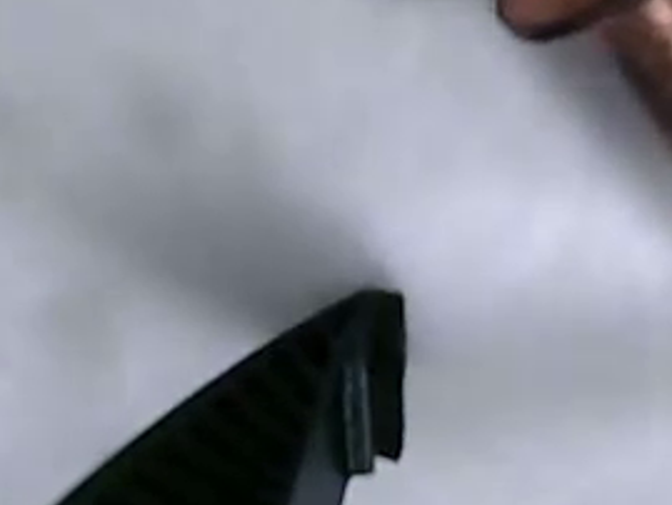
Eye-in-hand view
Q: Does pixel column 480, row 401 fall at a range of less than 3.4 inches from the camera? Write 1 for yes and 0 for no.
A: 0
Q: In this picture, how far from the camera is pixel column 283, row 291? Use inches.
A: 4.8 inches
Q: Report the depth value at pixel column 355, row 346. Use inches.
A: 4.6 inches
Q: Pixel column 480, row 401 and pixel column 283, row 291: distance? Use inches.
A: 1.0 inches
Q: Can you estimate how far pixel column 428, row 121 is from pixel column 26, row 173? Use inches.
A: 1.6 inches
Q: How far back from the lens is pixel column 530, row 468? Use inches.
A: 5.1 inches
